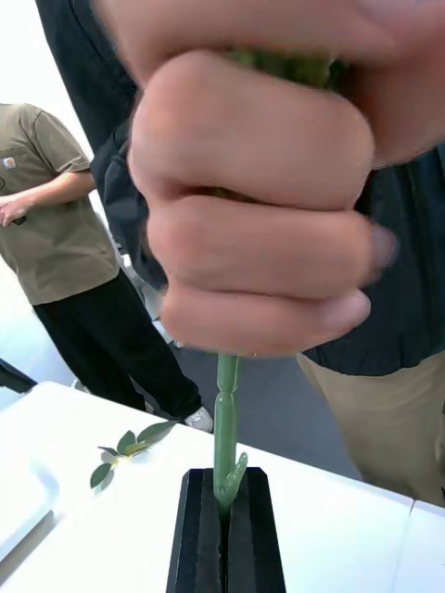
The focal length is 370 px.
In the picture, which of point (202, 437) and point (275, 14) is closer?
point (275, 14)

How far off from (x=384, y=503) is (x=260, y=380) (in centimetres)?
142.5

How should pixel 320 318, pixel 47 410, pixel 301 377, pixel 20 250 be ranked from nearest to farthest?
pixel 320 318, pixel 47 410, pixel 20 250, pixel 301 377

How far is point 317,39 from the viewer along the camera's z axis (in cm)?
6.6

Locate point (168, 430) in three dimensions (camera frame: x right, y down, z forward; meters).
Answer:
(-0.083, 0.223, 0.610)

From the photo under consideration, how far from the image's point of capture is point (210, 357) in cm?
215.5

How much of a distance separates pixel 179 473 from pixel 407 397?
33.0 centimetres

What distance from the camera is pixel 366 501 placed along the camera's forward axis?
391 mm

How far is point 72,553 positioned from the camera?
1.544 ft

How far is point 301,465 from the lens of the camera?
45.9 centimetres

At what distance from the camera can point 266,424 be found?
1524mm

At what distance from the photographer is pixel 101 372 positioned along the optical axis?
4.996 feet

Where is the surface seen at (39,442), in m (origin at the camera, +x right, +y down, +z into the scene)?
(-0.356, 0.290, 0.722)

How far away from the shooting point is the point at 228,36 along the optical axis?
67 millimetres

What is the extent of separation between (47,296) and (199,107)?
1.394 metres

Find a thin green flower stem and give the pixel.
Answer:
(225,408)

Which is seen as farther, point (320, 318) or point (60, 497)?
point (60, 497)

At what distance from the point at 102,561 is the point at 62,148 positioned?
1.137 m
